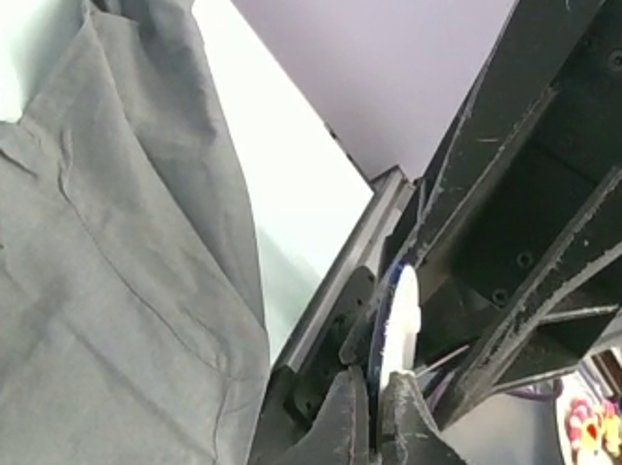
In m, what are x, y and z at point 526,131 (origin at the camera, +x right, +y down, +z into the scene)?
(0.058, -0.027, 0.195)

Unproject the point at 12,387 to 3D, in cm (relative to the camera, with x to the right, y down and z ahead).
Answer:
(-14.4, 7.6, 36.2)

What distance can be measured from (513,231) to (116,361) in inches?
10.97

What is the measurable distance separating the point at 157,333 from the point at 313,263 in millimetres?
206

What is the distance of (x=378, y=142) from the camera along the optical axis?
83.3 centimetres

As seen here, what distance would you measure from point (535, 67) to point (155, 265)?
327 mm

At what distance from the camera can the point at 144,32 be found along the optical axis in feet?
1.817

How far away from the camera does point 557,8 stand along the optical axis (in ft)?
0.638

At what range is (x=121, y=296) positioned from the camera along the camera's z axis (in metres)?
0.440

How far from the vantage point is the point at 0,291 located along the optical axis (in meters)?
0.381

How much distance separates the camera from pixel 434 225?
182 mm

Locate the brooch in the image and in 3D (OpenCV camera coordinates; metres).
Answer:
(397, 324), at (0.017, 0.018, 0.142)

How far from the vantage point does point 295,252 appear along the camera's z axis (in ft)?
2.010

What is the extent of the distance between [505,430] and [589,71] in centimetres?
61.1

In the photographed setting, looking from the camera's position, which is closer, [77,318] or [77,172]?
[77,318]

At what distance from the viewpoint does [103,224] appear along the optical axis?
0.456m

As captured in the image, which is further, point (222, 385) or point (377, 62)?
point (377, 62)

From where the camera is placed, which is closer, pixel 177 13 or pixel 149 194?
pixel 149 194
